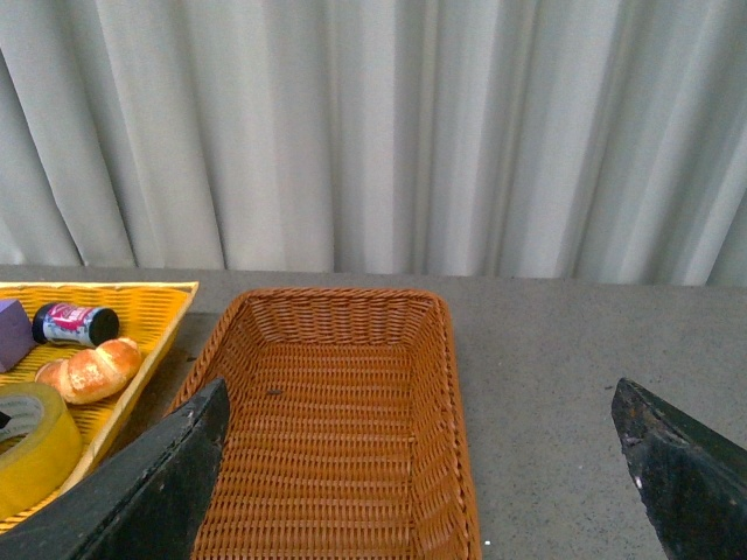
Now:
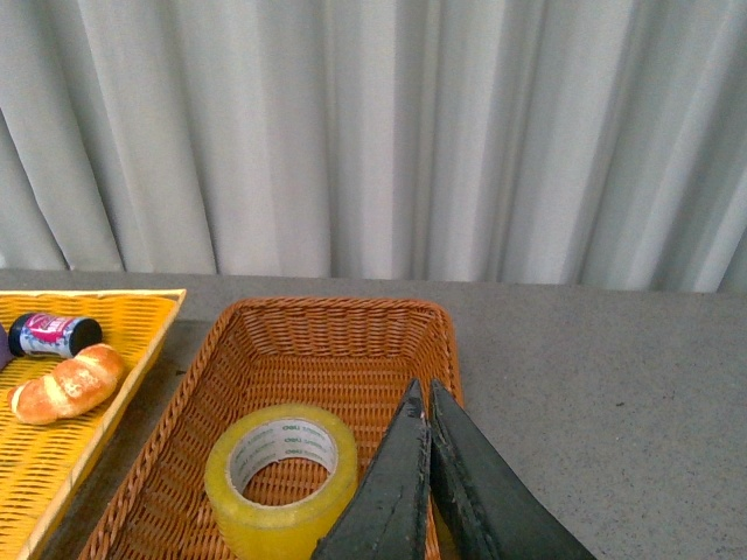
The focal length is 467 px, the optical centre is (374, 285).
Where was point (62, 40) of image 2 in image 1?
[81, 47]
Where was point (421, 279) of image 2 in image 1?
[421, 274]
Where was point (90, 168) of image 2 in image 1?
[105, 168]
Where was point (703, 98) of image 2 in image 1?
[687, 98]
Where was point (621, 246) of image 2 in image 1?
[613, 241]
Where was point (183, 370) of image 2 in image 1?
[194, 356]
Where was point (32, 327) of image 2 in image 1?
[54, 316]
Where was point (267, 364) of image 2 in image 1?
[274, 351]
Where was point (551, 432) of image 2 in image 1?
[542, 412]
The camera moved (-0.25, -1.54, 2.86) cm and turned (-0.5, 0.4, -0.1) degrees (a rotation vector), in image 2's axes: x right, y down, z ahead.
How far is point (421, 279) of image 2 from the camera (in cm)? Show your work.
Same point in image 1: (421, 274)
Lens distortion: small
Without the rotation = (421, 274) rotated by (0.5, -0.4, 0.1) degrees = (418, 270)
Parallax in y = 270 - 279 = -9 px, too small to triangulate
Estimated depth ~ 72.6 cm
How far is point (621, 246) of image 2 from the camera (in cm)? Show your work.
Same point in image 1: (613, 241)
Lens distortion: small
Without the rotation = (613, 241) rotated by (0.5, -0.4, 0.1) degrees = (609, 237)
Parallax in x = 609 - 621 = -12 px
Pixels from centre = 609 - 374 = 235 px
Depth = (focal length * move right - pixels from centre * move ahead) / parallax = (467 * (-0.25) - 235 * 2.86) / (-12) = (-116.75 - 672.1) / (-12) = -788.85 / (-12) = 65.7 cm
